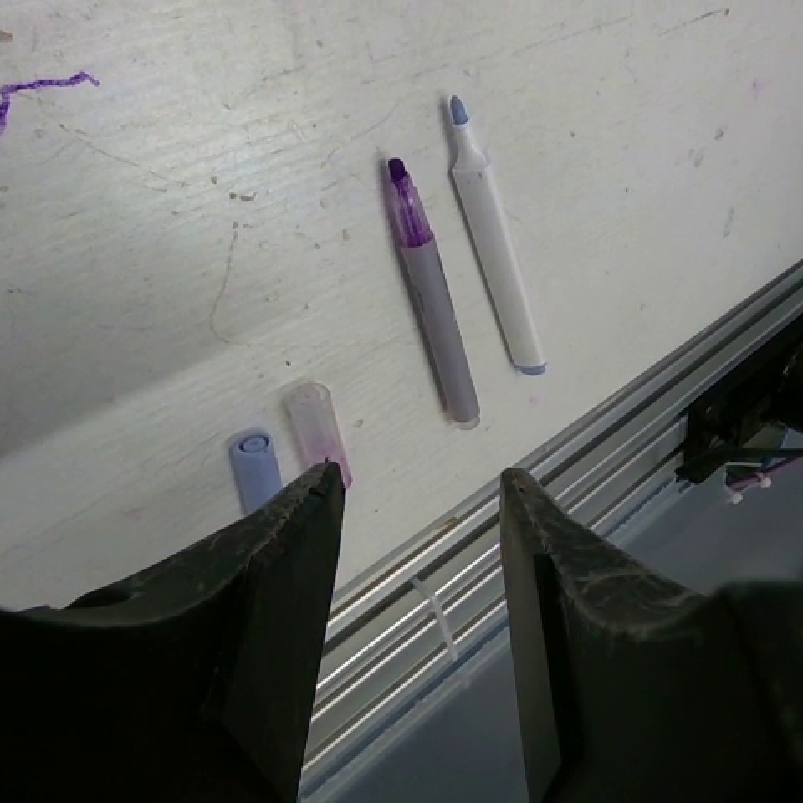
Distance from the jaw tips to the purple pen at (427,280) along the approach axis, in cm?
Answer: Around 7.9 cm
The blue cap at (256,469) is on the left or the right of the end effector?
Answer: Left
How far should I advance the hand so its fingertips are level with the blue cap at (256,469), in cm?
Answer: Around 2.9 cm
